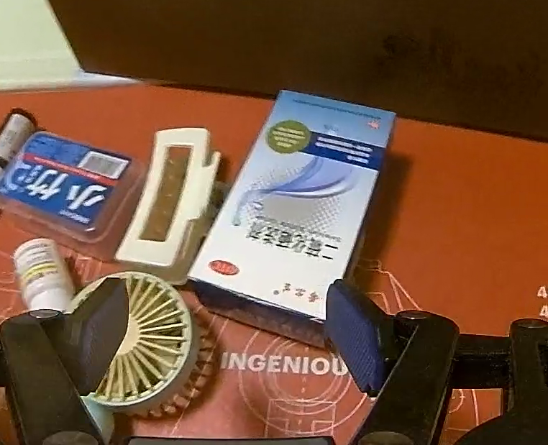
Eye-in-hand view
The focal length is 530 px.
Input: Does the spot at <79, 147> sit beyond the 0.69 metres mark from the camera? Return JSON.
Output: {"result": false}
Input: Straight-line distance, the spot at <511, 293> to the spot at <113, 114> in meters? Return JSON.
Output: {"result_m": 0.271}
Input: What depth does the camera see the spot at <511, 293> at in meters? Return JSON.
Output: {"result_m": 0.251}
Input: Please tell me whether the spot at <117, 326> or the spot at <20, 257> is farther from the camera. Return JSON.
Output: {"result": "spot at <20, 257>"}
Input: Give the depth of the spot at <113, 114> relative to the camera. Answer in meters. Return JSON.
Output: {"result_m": 0.348}
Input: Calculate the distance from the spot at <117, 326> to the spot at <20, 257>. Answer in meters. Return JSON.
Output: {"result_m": 0.168}
